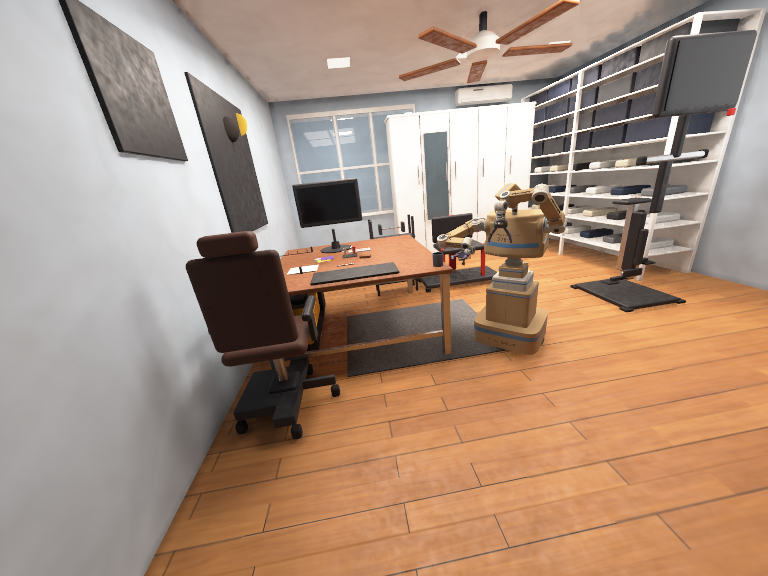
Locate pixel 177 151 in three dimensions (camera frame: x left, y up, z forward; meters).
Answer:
(1.281, 0.847, 1.763)

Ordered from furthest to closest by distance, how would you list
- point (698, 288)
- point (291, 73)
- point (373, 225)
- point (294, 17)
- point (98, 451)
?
point (373, 225) → point (291, 73) → point (698, 288) → point (294, 17) → point (98, 451)

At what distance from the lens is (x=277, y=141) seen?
4701mm

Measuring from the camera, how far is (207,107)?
2269 mm

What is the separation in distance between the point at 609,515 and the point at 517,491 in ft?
1.126

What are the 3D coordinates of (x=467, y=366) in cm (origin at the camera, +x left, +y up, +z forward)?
(-63.2, -59.5, 215.2)

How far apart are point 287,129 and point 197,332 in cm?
412.1

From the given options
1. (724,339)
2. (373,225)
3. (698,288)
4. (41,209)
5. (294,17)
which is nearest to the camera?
(41,209)

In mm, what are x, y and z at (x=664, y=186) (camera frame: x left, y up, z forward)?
(-2415, 874, 2445)

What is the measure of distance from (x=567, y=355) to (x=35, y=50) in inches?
124.88

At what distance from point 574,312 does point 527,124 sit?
3.521 m

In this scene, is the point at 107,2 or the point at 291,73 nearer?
the point at 107,2

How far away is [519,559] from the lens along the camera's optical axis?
1.067 m

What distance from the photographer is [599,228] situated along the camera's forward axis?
4.364 metres

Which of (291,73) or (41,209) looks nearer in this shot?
(41,209)

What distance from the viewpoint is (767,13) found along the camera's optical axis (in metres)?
2.498

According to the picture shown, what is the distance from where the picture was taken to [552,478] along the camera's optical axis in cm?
132.7

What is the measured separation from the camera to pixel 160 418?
1348mm

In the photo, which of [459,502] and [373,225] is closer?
[459,502]

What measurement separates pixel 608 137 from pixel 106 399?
4965mm

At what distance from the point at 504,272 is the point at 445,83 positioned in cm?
392.8

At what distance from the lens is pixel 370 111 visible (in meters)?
4.704

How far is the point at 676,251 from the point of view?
3.172 m
